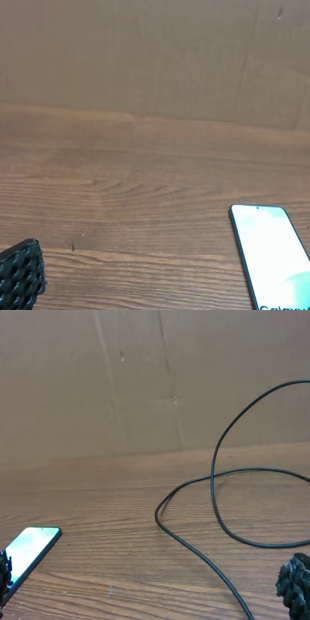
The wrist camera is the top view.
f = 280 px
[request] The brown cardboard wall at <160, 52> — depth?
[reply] 564 millimeters
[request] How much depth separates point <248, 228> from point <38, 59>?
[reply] 259 millimeters
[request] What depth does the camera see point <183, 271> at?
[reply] 282 millimeters
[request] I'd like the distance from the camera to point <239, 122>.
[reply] 621 millimeters
